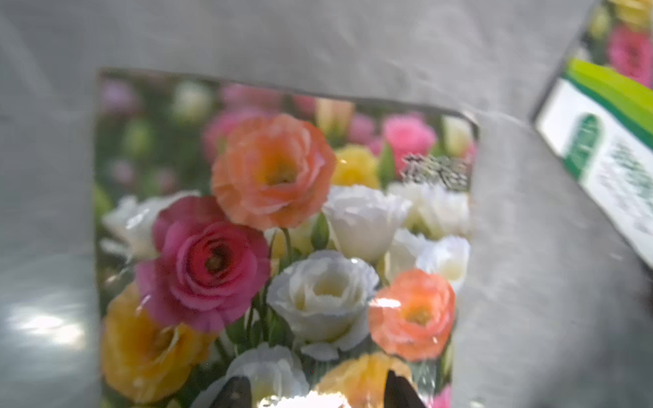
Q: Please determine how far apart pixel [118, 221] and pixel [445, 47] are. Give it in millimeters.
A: Just about 102mm.
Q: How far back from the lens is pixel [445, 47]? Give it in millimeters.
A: Roughly 103mm.
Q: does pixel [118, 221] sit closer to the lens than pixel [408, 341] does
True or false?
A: true
